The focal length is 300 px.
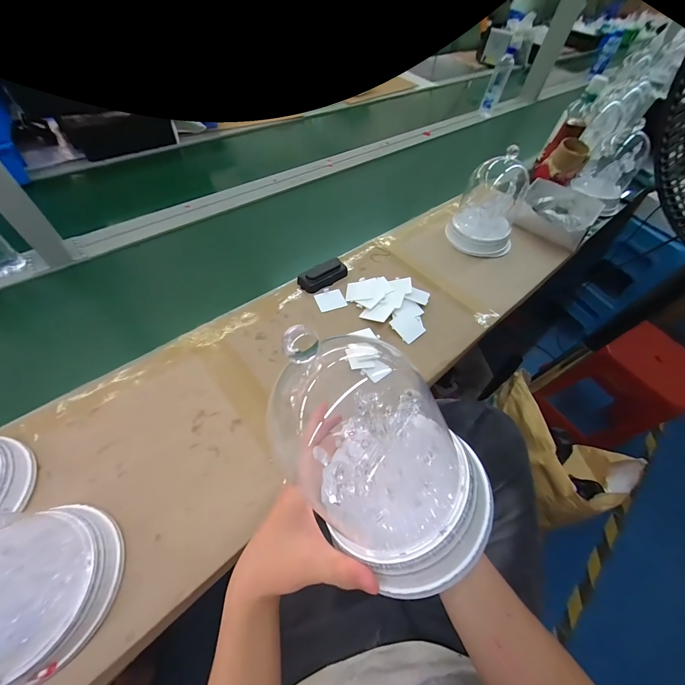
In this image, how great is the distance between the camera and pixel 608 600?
3.283 ft

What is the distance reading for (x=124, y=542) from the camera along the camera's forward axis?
34.9 centimetres

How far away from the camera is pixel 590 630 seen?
0.917 meters

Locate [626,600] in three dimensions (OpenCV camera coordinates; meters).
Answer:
(0.949, 0.863, 0.989)

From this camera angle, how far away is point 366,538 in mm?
230

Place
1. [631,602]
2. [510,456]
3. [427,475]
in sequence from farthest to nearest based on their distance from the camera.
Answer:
[631,602] → [510,456] → [427,475]

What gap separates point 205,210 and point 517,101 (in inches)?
67.61

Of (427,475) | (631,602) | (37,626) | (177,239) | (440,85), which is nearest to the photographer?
(427,475)

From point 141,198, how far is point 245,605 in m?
1.141

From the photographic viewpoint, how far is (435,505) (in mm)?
231

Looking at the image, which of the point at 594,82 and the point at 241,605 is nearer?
the point at 241,605

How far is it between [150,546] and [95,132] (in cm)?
105.3

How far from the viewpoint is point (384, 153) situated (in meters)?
1.087

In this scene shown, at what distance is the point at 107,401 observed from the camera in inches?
17.27

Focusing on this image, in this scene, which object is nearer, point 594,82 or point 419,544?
point 419,544

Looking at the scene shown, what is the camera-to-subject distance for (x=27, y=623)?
0.279m

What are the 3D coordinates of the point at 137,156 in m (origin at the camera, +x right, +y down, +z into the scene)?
(-0.627, -0.569, 0.907)

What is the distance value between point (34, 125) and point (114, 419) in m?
1.057

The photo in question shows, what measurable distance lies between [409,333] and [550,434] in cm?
34.2

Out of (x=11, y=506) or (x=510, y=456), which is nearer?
(x=11, y=506)

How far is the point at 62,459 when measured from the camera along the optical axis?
38.9cm

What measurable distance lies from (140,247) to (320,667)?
3.003 ft

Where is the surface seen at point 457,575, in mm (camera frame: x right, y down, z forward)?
(83, 169, 214)
